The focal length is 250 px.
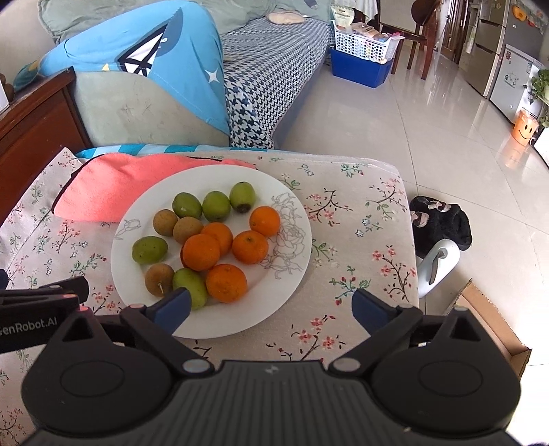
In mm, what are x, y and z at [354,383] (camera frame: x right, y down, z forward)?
(19, 35, 49)

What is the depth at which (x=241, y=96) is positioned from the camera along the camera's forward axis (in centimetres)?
41.0

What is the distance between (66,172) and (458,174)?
1.298 metres

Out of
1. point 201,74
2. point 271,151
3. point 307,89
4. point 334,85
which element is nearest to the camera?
point 201,74

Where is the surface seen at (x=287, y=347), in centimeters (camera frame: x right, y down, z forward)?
(1.4, 9.6, 19.5)

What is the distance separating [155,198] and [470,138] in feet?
5.323

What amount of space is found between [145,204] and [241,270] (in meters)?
0.151

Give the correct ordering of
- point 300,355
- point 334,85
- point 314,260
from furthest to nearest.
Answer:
1. point 334,85
2. point 314,260
3. point 300,355

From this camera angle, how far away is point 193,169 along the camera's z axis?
0.303 meters

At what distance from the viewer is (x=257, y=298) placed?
0.691ft

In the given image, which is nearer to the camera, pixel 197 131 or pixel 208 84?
pixel 208 84

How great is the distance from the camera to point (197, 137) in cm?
38.1

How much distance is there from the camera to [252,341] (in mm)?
198

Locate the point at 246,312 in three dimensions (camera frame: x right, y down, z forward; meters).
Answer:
(-0.020, 0.067, 0.202)

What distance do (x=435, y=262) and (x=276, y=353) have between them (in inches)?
16.09

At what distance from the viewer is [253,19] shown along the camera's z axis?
1111mm

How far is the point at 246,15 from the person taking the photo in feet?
3.313

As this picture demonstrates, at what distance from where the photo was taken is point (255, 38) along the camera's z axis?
2.584 ft

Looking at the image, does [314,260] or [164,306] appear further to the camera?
[314,260]

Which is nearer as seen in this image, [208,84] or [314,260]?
[314,260]

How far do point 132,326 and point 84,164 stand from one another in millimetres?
351

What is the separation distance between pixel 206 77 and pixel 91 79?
239mm

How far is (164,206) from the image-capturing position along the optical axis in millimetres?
278
